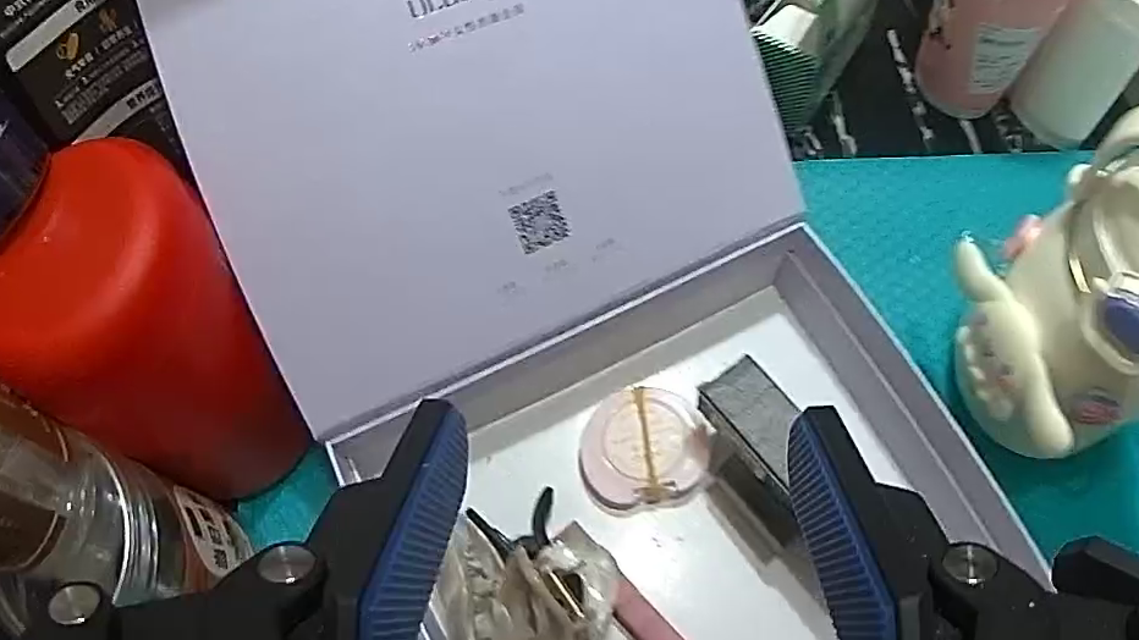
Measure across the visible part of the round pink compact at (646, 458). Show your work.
True size ≈ 5.3 cm
Edge pixels: (631, 386), (657, 506)
Size in pixels = √((657 - 631)² + (506 - 386)²) = 123 px
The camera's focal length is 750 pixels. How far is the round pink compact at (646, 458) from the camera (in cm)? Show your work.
Distance from the camera = focal length × true size / size in pixels = 750 × 5.3 / 123 = 32.3 cm
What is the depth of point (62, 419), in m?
0.193
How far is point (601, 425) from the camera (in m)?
0.314
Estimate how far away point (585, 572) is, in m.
0.257
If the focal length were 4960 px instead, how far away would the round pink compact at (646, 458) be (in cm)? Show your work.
Distance from the camera = focal length × true size / size in pixels = 4960 × 5.3 / 123 = 213.7 cm
